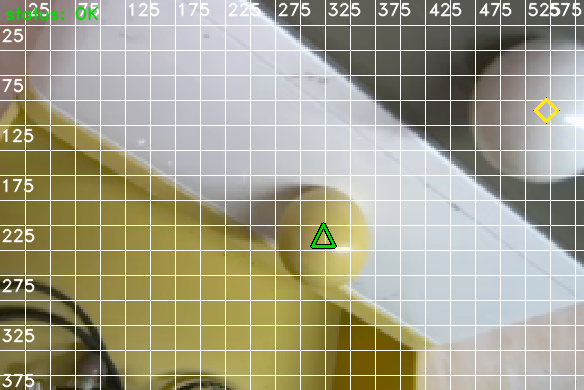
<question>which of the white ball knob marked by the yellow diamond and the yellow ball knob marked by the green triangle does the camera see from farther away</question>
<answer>the yellow ball knob</answer>
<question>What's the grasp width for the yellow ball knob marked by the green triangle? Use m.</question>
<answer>0.028 meters</answer>
